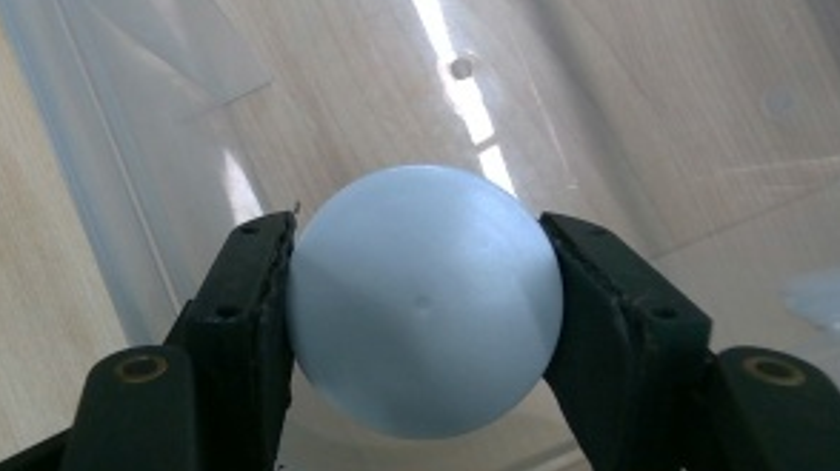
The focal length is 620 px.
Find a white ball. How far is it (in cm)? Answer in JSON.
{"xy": [424, 286], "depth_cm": 8.1}
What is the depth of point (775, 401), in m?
0.06
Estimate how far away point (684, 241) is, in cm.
17.6
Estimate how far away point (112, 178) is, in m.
0.18
